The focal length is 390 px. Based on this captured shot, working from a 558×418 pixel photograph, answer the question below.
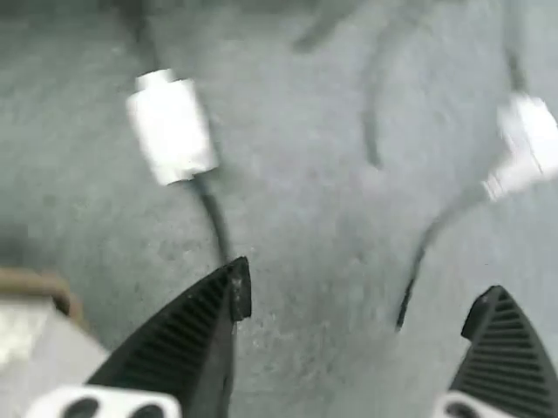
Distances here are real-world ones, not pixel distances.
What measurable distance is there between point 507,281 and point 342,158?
0.193 metres

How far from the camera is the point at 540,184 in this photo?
0.324m

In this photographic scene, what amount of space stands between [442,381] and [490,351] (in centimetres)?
28.3

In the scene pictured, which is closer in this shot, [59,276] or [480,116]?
[59,276]

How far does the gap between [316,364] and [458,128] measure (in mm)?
201

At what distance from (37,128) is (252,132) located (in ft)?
0.375

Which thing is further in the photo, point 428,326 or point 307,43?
point 428,326

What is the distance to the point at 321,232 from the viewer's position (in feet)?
0.886

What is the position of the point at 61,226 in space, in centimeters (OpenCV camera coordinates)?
(-12.5, 1.0, 21.9)

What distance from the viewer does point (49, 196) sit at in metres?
0.214

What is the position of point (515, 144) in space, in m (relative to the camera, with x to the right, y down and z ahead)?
(0.170, -0.049, 0.294)

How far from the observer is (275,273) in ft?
0.874

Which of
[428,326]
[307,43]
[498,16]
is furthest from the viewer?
[428,326]

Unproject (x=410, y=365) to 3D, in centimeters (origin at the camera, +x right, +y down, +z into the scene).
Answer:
(10.0, 12.7, 32.1)

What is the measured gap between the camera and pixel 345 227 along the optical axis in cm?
27.5

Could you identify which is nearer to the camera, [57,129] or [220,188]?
[57,129]

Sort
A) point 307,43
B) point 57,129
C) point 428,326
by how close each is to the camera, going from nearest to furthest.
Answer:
point 57,129, point 307,43, point 428,326

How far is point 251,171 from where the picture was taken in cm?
24.6

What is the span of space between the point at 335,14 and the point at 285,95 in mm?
57

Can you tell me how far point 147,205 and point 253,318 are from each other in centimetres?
10.3

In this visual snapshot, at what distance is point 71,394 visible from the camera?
70mm

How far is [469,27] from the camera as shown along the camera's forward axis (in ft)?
0.883

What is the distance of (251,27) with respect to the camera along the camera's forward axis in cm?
22.6
